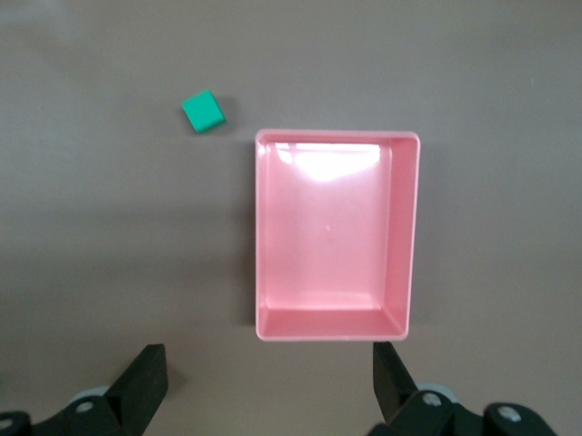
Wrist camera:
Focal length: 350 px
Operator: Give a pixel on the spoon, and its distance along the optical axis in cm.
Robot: spoon not found
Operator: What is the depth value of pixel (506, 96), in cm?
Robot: approximately 60.7 centimeters
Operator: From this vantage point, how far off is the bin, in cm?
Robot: approximately 56.2 centimeters
